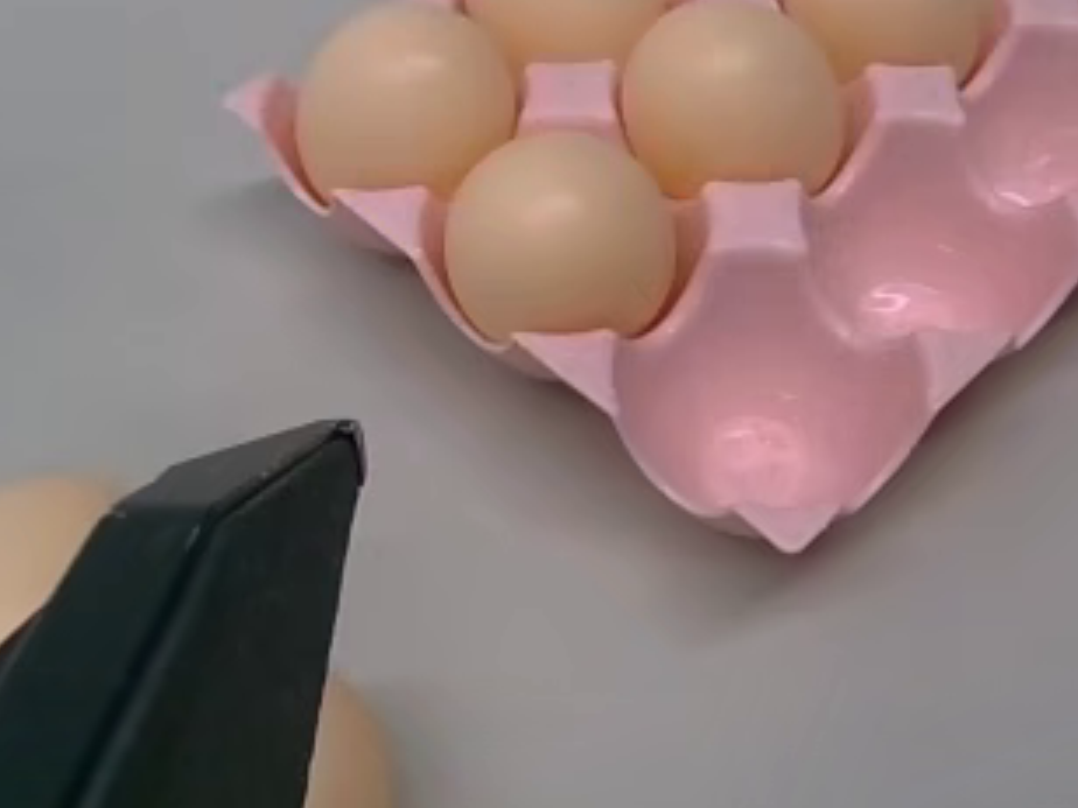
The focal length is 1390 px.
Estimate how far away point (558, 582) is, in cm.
21.5
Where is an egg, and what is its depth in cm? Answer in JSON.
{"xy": [558, 229], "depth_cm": 21.4}
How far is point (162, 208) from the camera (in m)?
0.259
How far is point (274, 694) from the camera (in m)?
0.085
